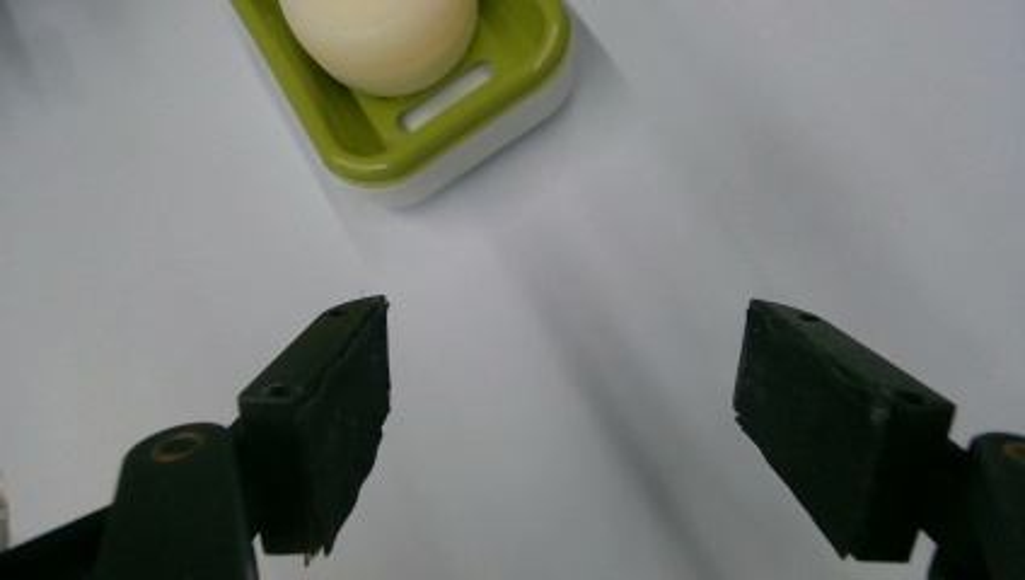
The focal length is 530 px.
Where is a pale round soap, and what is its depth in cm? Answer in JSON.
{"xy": [385, 44], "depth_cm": 16.7}
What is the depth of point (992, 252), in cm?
16.3
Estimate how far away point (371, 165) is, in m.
0.16
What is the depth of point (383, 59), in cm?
17.1
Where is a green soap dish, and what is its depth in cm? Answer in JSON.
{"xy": [443, 141], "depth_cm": 16.7}
